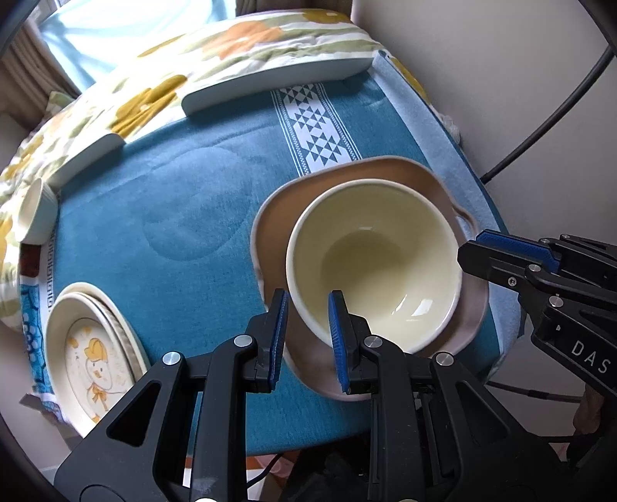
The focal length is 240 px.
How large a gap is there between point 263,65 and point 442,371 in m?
0.693

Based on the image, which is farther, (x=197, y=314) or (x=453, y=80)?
(x=453, y=80)

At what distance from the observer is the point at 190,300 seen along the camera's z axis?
16.2 cm

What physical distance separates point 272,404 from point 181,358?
0.117 meters

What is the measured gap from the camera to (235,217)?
0.182 metres

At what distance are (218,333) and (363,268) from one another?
0.112 meters

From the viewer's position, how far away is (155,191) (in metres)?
0.194

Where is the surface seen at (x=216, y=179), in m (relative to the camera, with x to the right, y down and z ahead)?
(-0.083, -0.053, 0.194)

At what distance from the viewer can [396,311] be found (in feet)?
0.437

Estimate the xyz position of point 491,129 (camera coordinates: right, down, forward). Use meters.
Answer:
(0.459, -0.278, 0.416)

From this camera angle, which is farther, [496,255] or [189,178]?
[189,178]

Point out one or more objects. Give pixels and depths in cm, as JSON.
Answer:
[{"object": "cream bowl", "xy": [372, 262], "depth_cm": 13.8}, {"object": "pink handled dish", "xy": [469, 312], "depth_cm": 11.7}]

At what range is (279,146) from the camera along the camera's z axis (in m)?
0.203

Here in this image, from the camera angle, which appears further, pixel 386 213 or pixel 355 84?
pixel 355 84

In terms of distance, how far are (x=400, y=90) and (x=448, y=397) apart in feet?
0.826

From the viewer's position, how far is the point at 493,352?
0.144 meters

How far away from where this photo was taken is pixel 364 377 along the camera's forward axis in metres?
0.064

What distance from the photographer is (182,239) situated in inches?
7.00
